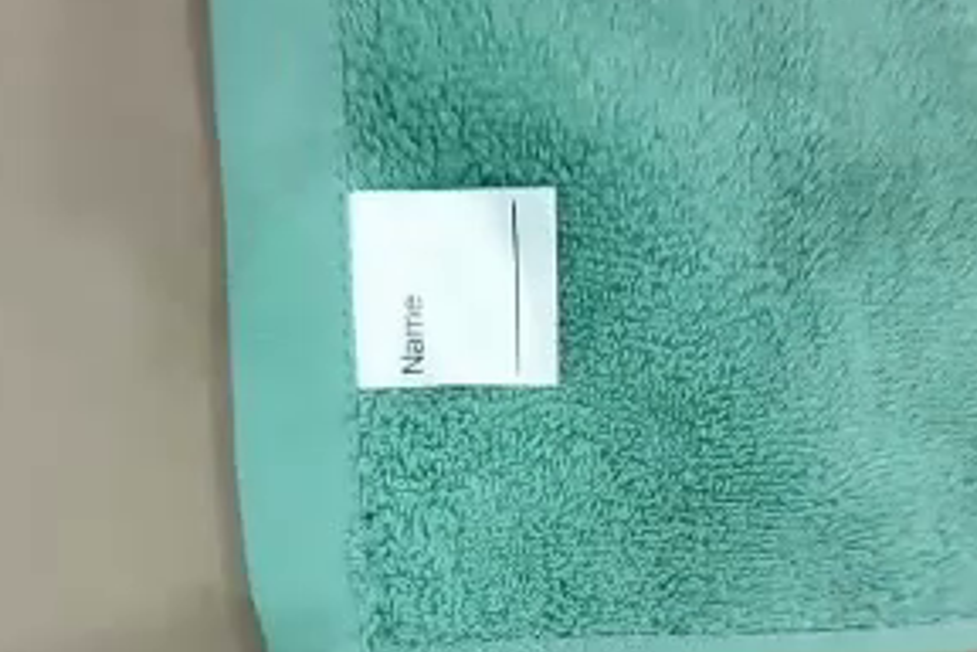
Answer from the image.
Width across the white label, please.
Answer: 3.2 cm
